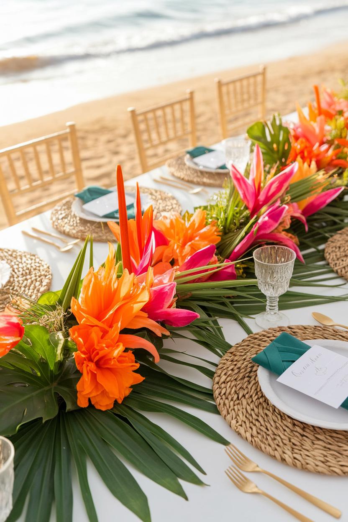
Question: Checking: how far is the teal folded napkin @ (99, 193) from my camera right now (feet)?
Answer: ~6.9 ft

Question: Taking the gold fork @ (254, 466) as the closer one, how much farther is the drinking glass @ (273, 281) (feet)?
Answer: ~0.7 ft

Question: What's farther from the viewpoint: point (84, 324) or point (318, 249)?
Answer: point (318, 249)

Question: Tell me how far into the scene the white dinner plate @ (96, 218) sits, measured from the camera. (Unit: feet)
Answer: ~6.5 ft

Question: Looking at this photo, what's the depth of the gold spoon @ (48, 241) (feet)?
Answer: ~6.3 ft

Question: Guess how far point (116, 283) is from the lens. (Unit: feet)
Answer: ~4.5 ft

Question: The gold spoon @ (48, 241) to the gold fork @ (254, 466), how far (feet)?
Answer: ~2.9 ft

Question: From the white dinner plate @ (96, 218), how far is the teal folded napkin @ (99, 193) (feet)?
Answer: ~0.5 ft

